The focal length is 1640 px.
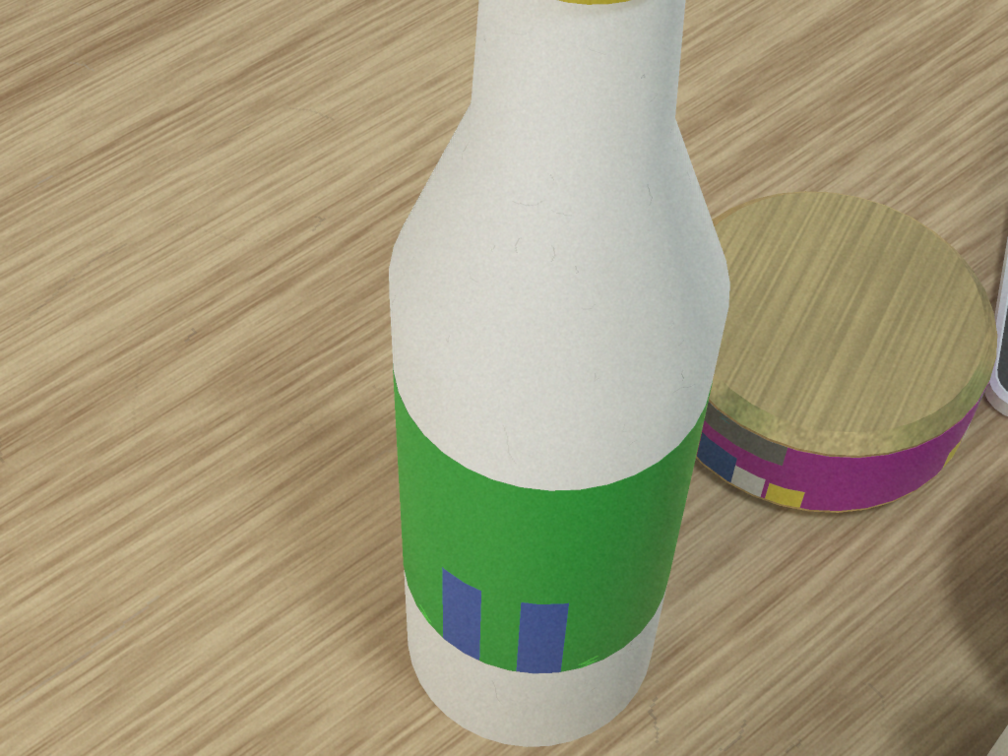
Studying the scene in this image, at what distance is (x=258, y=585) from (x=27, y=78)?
195 mm

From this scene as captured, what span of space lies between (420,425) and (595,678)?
0.093 metres

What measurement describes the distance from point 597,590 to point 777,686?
91 millimetres

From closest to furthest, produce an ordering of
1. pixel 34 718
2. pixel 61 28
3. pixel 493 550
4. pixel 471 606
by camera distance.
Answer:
pixel 493 550 → pixel 471 606 → pixel 34 718 → pixel 61 28

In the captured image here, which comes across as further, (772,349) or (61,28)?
(61,28)

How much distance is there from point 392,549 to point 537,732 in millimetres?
64

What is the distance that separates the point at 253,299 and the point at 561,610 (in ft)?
0.552

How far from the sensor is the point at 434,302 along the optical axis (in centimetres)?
27.0

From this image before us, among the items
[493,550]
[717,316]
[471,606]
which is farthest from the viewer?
[471,606]

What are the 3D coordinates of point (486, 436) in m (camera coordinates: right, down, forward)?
(-0.003, 0.010, 0.280)

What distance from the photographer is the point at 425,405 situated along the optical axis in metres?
0.287

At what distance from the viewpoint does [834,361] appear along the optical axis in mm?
407

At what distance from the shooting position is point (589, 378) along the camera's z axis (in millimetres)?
267

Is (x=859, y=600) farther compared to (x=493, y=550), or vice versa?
(x=859, y=600)

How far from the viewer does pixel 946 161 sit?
0.494 metres

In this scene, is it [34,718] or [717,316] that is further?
[34,718]

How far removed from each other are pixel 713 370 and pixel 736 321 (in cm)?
12.4

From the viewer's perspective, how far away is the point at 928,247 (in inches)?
16.88

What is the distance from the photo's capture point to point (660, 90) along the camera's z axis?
23.7 centimetres

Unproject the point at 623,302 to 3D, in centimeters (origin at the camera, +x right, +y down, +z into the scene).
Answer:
(1.9, -1.2, 26.0)

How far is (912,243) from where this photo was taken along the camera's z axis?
429 millimetres

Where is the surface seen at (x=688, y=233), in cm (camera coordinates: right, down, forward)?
(3.0, -2.3, 26.4)

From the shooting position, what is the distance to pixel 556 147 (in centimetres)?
23.9
